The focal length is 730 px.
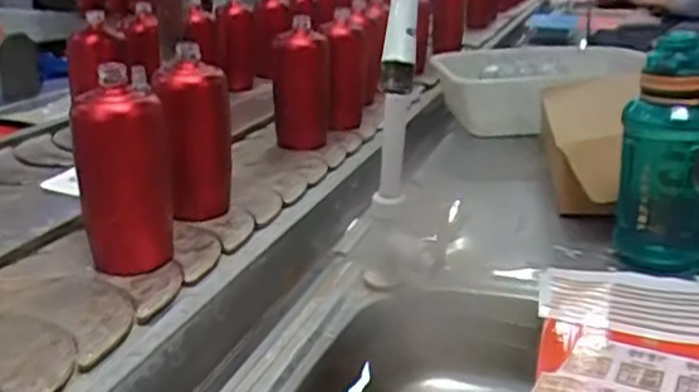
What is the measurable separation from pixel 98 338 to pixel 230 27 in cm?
89.9

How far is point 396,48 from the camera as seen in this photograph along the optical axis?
0.497m

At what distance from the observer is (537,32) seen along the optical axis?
2.273m

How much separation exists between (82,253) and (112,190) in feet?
0.303

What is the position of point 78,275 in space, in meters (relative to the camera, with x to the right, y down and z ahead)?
(-0.253, 0.075, 0.686)

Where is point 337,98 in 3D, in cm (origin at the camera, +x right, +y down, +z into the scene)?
(-1.8, -14.9, 111.9)

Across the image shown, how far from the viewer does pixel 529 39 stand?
7.527 ft

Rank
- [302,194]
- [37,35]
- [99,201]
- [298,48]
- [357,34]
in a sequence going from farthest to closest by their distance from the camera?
[37,35]
[357,34]
[298,48]
[302,194]
[99,201]

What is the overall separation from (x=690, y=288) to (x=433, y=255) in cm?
25.1

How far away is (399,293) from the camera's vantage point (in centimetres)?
72.9

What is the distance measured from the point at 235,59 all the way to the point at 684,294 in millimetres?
938

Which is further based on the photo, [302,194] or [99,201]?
[302,194]

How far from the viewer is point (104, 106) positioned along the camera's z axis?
25.37 inches

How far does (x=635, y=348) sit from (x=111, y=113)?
0.487 m

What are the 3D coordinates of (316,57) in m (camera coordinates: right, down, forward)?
(-0.047, -0.195, 1.032)

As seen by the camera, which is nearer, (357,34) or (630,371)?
(630,371)

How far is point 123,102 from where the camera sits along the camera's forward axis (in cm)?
65.1

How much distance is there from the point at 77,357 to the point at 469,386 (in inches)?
13.42

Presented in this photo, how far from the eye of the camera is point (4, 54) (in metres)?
1.330

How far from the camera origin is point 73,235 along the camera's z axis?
2.454 feet

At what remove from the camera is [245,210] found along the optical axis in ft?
2.759

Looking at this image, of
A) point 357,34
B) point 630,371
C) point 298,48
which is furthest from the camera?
point 357,34
